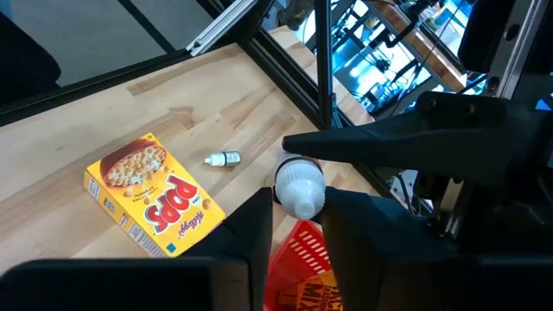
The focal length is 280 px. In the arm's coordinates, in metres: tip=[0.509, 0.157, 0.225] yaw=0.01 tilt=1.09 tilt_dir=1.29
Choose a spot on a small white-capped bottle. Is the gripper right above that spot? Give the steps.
Small white-capped bottle: at (300, 186)
Spot straight below the gripper: (172, 298)
Error right in the image ≈ -0.011 m (measured parallel to the ground, though from here the point appears right of the landing spot)
Error up in the image ≈ -0.005 m (measured parallel to the ground, though from here the point appears above the landing spot)
Image right, in the arm's axes = (cos(yaw), sin(yaw)) = (cos(0.01), sin(0.01)) = (1.000, 0.010)
Image up, in the arm's axes = (-sin(yaw), cos(yaw)) = (-0.010, 1.000)
Move = error right × image right + error up × image up = -0.011 × (1.000, 0.010) + (-0.005) × (-0.010, 1.000) = (-0.011, -0.005) m
Goal = tip + move = (0.509, 0.157) + (-0.011, -0.005) = (0.498, 0.152) m
Distance to move = √((-0.011)² + (-0.005)²) = 0.012 m
Lined up (within 0.02 m)? 0.012 < 0.02, so yes
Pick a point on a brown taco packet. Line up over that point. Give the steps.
Brown taco packet: at (304, 298)
Spot straight below the gripper: (172, 298)
Error right in the image ≈ 0.129 m
Error up in the image ≈ 0.007 m
Image right, in the arm's axes = (cos(yaw), sin(yaw)) = (cos(0.01), sin(0.01)) = (1.000, 0.010)
Image up, in the arm's axes = (-sin(yaw), cos(yaw)) = (-0.010, 1.000)
Move = error right × image right + error up × image up = 0.129 × (1.000, 0.010) + 0.007 × (-0.010, 1.000) = (0.129, 0.008) m
Goal = tip + move = (0.509, 0.157) + (0.129, 0.008) = (0.638, 0.165) m
Distance to move = √(0.129² + 0.008²) = 0.129 m
Lined up to begin with (within 0.02 m)? 0.129 ≥ 0.02, so no
